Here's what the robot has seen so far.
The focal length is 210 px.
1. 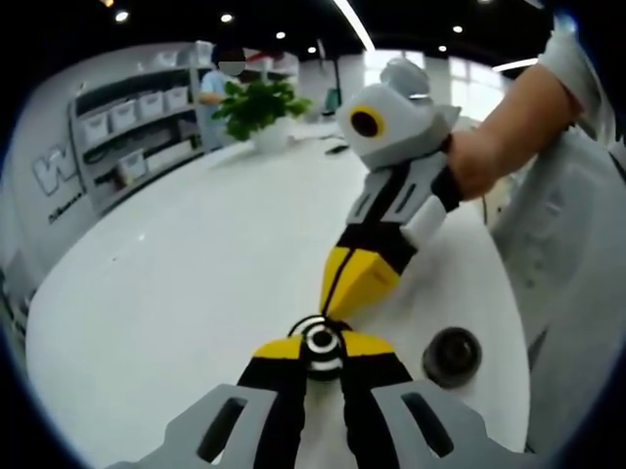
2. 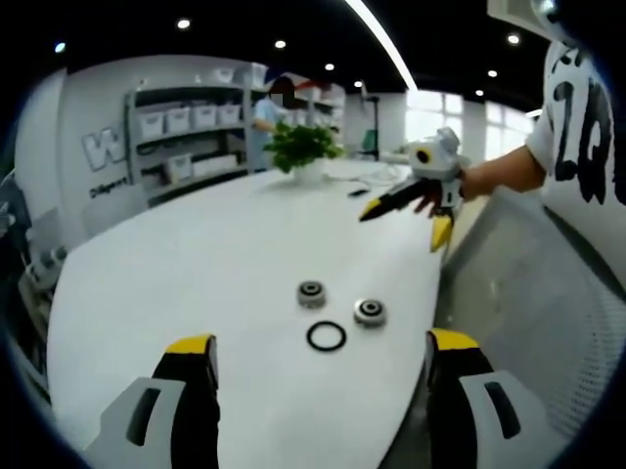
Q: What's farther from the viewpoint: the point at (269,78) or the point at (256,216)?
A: The point at (269,78)
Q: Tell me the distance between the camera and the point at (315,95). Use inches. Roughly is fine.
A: 121 inches
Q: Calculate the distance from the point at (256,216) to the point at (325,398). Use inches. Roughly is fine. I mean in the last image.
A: 21 inches
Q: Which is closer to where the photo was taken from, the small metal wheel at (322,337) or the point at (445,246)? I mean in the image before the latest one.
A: The small metal wheel at (322,337)
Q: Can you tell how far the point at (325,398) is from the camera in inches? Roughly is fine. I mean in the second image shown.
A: 6 inches
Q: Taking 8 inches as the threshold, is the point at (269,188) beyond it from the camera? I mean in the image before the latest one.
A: Yes
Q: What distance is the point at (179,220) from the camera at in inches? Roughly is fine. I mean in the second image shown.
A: 24 inches
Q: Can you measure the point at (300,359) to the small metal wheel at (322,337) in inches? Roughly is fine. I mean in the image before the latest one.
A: 2 inches
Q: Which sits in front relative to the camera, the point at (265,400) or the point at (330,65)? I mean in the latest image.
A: The point at (265,400)
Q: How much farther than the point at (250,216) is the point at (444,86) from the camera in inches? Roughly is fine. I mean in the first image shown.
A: 111 inches
